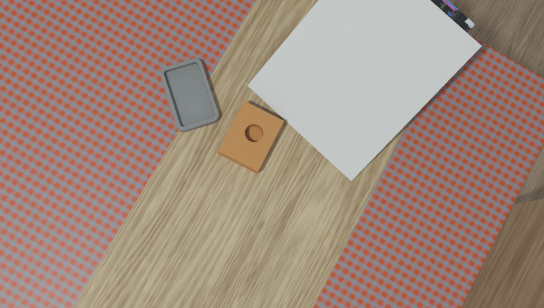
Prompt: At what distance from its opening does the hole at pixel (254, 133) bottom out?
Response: approx. 1.5 centimetres

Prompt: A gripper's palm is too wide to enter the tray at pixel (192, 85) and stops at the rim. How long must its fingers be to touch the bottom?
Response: approx. 0.8 centimetres

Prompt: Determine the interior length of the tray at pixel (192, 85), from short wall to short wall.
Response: approx. 7.0 centimetres

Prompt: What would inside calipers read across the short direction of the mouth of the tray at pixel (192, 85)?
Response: approx. 4.2 centimetres

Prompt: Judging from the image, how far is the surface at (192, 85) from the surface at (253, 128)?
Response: approx. 8.8 centimetres

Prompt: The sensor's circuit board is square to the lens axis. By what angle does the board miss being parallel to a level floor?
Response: approx. 11°

